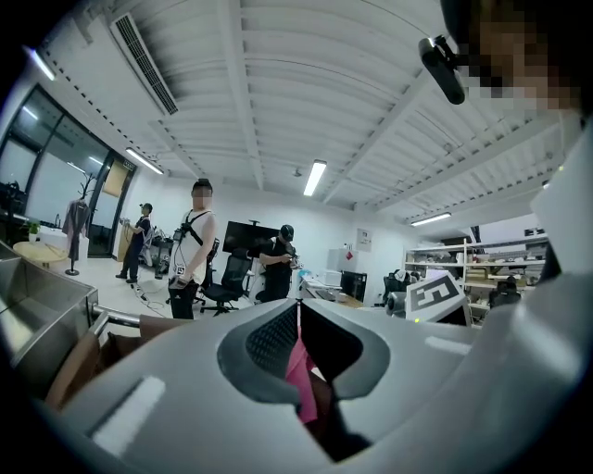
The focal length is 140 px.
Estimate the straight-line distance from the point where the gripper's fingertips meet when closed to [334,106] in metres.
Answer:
2.254

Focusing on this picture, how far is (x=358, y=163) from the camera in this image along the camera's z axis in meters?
2.307

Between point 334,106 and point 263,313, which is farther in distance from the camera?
point 334,106

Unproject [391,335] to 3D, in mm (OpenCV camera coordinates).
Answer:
(44, 51, 50)

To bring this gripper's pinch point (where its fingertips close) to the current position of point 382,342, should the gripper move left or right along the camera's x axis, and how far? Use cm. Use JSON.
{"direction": "right", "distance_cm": 3.0}

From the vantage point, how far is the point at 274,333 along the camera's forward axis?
2.91 inches

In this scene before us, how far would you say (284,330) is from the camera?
0.083 meters

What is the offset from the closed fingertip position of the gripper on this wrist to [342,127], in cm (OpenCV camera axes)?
(64.3, -160.1, 168.8)

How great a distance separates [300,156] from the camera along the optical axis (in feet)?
8.326

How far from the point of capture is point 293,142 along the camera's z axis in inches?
87.10

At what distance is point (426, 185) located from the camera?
234.6 cm

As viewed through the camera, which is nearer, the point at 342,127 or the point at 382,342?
the point at 382,342

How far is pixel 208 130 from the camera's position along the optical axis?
6.353ft

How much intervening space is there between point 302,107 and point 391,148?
5.219ft

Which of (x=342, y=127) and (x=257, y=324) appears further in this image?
(x=342, y=127)

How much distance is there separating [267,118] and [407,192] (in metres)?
3.378

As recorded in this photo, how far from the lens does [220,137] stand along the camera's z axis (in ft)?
6.957

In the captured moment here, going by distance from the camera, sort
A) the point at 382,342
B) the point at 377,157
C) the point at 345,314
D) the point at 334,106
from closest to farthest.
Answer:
the point at 382,342
the point at 345,314
the point at 334,106
the point at 377,157

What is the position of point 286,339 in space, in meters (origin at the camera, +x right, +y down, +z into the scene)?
(-0.009, 0.079, 0.085)

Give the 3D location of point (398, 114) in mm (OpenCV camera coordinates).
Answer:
(1288, -1492, 1269)

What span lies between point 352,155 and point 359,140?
37.0 cm

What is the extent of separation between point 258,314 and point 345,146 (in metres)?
2.683

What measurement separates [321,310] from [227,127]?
2845 millimetres

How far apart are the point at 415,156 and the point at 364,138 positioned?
1.051m

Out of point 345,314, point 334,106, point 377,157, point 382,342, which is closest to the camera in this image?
point 382,342

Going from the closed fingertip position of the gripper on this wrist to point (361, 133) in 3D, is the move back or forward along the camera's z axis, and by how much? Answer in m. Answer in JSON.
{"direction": "forward", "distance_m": 1.727}

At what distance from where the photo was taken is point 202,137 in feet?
6.833
